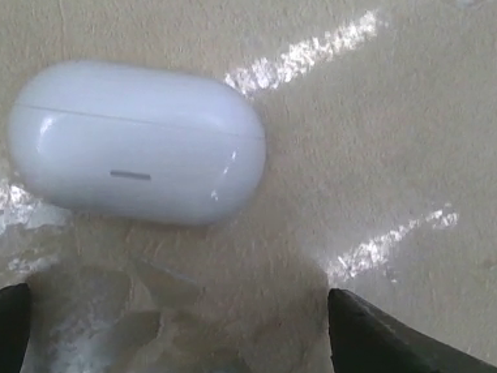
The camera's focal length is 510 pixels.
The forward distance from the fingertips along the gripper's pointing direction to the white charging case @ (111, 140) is 0.6 in.
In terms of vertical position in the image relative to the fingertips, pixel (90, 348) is further down.
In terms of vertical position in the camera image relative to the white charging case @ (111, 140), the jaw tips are further down.
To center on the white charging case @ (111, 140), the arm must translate left.
